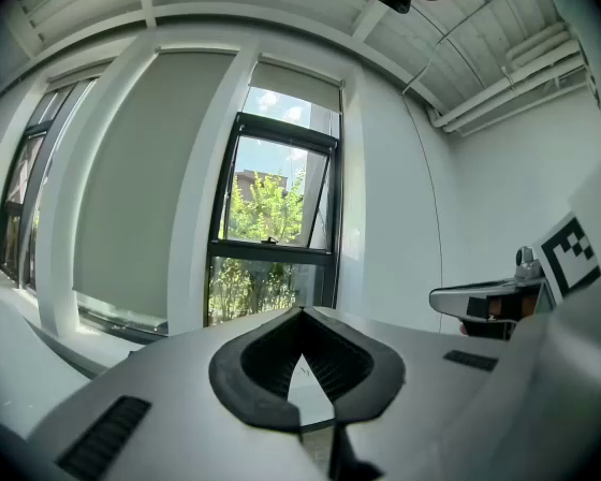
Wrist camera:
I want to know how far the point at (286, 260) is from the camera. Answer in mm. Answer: 952 mm
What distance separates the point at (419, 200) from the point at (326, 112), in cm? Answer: 109.2 cm
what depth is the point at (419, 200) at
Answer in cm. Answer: 98.1 cm
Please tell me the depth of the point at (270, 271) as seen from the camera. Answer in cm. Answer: 105.6 cm
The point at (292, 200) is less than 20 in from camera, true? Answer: Nope
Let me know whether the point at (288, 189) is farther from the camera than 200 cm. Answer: Nope
